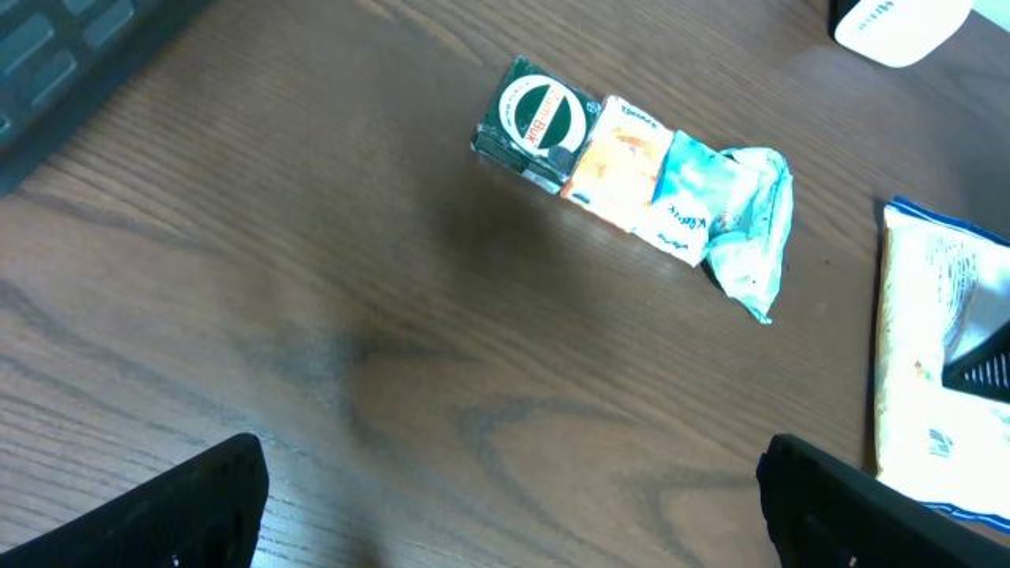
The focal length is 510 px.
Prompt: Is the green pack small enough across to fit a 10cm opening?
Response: yes

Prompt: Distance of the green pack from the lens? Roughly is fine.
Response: I'd say 30cm.

